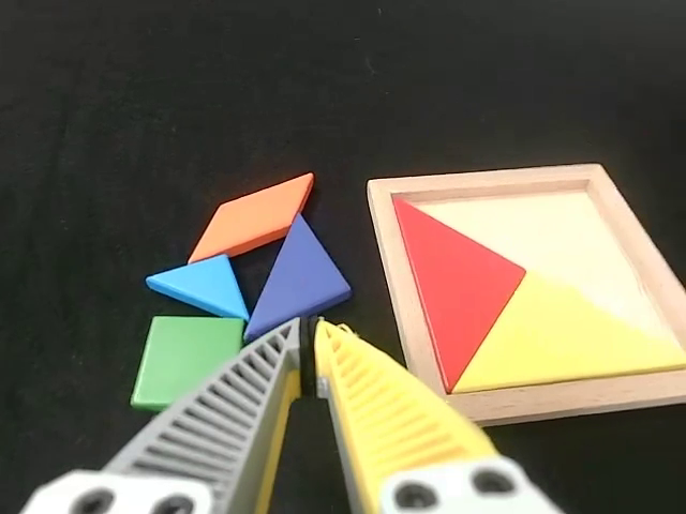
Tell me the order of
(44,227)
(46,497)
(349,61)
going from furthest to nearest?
(349,61), (44,227), (46,497)

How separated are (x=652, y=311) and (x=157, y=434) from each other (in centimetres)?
20.0

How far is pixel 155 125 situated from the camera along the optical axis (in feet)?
0.830

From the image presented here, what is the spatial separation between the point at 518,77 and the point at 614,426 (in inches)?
8.03

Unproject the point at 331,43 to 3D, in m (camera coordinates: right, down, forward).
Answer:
(0.000, -0.129, 0.304)

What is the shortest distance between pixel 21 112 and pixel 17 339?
13.3 cm

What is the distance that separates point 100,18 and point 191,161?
144mm

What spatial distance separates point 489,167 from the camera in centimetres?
24.7

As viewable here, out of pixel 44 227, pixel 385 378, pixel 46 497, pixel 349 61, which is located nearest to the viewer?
pixel 46 497

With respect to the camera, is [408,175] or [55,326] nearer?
[55,326]

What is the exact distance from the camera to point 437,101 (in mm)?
276

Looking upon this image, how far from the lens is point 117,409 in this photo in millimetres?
170

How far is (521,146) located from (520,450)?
156 millimetres

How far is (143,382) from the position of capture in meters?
0.167

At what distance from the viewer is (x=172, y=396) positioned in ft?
0.538

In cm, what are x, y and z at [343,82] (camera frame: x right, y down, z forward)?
(0.7, -9.7, 28.1)

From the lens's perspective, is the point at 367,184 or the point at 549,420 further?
the point at 367,184

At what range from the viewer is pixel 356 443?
0.087 metres

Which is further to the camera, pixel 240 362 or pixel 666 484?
pixel 666 484

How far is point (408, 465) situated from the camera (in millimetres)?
81

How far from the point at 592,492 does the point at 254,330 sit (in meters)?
0.127

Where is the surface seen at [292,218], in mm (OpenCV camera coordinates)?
(-17, -14, 212)

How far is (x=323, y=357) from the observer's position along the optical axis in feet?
0.382
